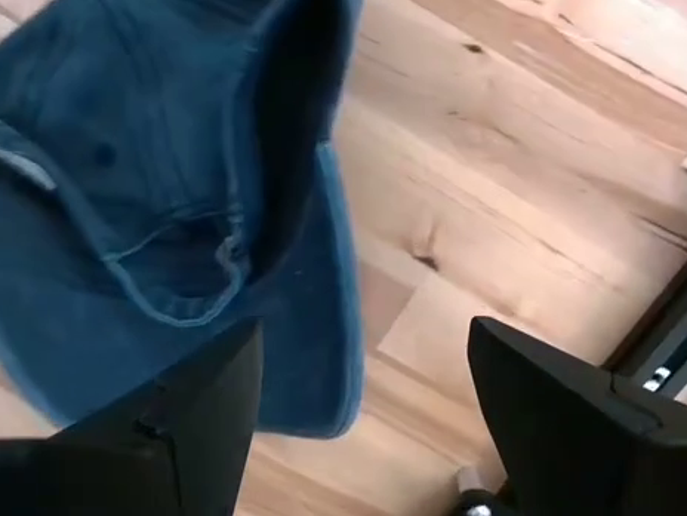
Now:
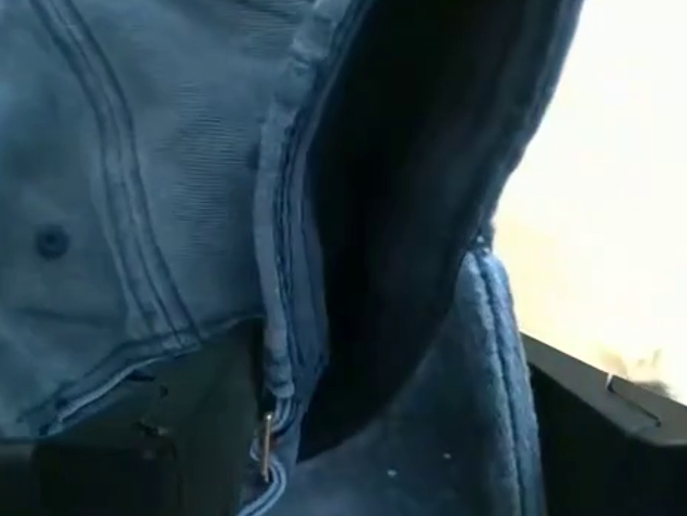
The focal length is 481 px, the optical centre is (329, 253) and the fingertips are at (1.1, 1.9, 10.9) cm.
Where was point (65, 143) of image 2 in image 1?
[117, 94]
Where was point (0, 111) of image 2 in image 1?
[79, 74]
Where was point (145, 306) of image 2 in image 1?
[165, 189]
